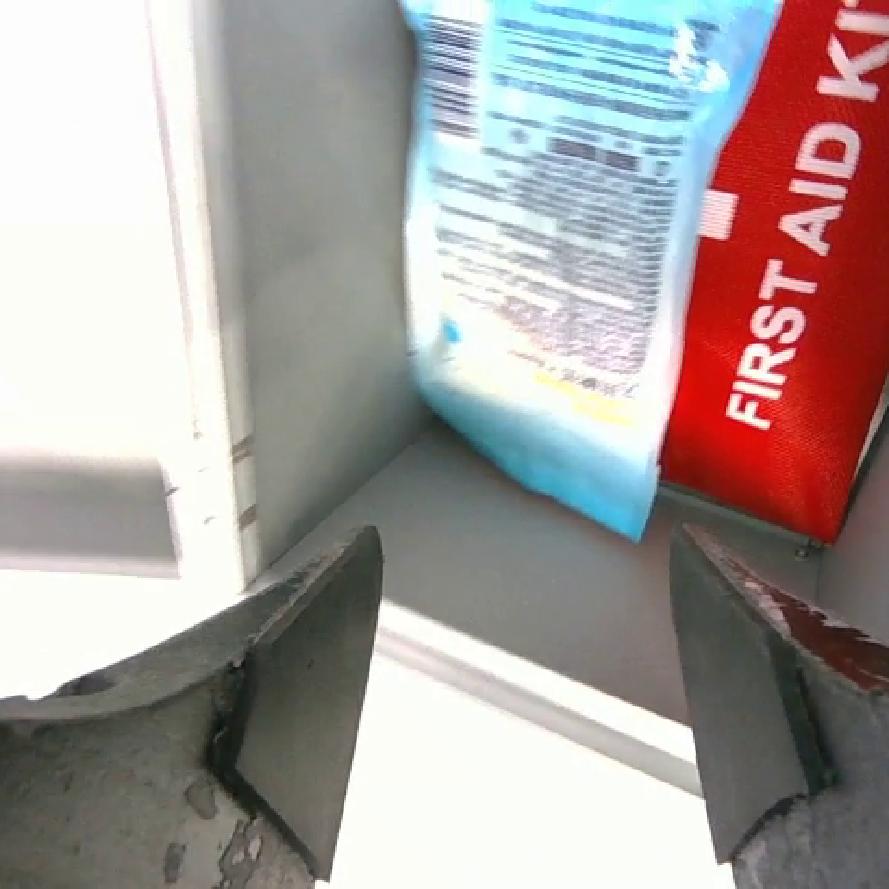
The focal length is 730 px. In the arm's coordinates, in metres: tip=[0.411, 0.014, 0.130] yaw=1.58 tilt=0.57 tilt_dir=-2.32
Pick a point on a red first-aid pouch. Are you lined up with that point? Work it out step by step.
Red first-aid pouch: at (845, 156)
Spot straight below the gripper: (624, 405)
Offset right in the picture ≈ 0.046 m
Offset up in the picture ≈ 0.067 m
Picture right, in the arm's axes = (cos(yaw), sin(yaw)) = (cos(1.58), sin(1.58)) = (-0.009, 1.000)
Picture up, in the arm's axes = (-sin(yaw), cos(yaw)) = (-1.000, -0.009)
Move = offset right * picture right + offset up * picture up = 0.046 * (-0.009, 1.000) + 0.067 * (-1.000, -0.009) = (-0.067, 0.045) m
New position = tip + move = (0.411, 0.014) + (-0.067, 0.045) = (0.344, 0.059) m
Distance to move = sqrt((-0.067)^2 + 0.045^2) = 0.081 m
Lined up (within 0.02 m)? 0.081 >= 0.02, so no
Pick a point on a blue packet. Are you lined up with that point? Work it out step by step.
Blue packet: at (573, 119)
Spot straight below the gripper: (624, 405)
Offset right in the picture ≈ -0.010 m
Offset up in the picture ≈ 0.074 m
Picture right, in the arm's axes = (cos(yaw), sin(yaw)) = (cos(1.58), sin(1.58)) = (-0.009, 1.000)
Picture up, in the arm's axes = (-sin(yaw), cos(yaw)) = (-1.000, -0.009)
Move = offset right * picture right + offset up * picture up = -0.010 * (-0.009, 1.000) + 0.074 * (-1.000, -0.009) = (-0.074, -0.011) m
New position = tip + move = (0.411, 0.014) + (-0.074, -0.011) = (0.337, 0.003) m
Distance to move = sqrt((-0.074)^2 + (-0.011)^2) = 0.075 m
Lined up (within 0.02 m)? 0.075 >= 0.02, so no
